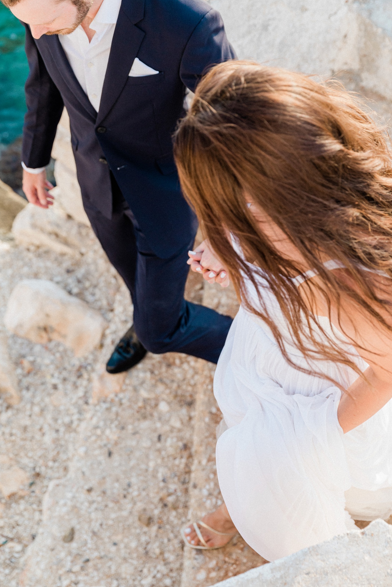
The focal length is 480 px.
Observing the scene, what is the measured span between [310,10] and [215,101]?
2.13 m

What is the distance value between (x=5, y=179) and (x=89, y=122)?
411 cm

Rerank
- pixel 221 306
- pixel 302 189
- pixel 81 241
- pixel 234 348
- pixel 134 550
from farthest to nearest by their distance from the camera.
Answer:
pixel 81 241, pixel 221 306, pixel 134 550, pixel 234 348, pixel 302 189

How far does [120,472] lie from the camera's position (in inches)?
99.3

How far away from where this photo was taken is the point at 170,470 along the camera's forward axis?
2.52 metres

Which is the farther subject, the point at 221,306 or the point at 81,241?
the point at 81,241

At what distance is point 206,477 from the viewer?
2282mm

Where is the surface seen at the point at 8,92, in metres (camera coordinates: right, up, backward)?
(-2.51, 2.69, -6.50)

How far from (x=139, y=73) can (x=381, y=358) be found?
4.38 feet

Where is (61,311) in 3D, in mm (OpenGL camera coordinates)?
(-847, -115, -3050)

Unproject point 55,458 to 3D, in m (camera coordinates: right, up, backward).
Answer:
(-0.79, -0.93, -2.74)

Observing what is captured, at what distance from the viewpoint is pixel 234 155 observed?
1144 mm

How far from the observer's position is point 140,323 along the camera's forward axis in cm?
232

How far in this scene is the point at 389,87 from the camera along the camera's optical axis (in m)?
2.97

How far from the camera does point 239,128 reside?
1.13 meters

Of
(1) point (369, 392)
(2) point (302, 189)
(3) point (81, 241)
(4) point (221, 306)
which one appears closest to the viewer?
(2) point (302, 189)

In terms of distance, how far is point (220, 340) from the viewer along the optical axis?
2460 mm

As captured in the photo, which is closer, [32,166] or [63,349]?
[32,166]

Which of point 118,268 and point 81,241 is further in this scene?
point 81,241

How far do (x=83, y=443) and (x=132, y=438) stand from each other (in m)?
0.27

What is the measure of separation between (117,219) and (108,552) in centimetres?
158

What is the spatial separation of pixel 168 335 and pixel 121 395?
657 millimetres

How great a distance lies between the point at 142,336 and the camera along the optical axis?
2.35 m
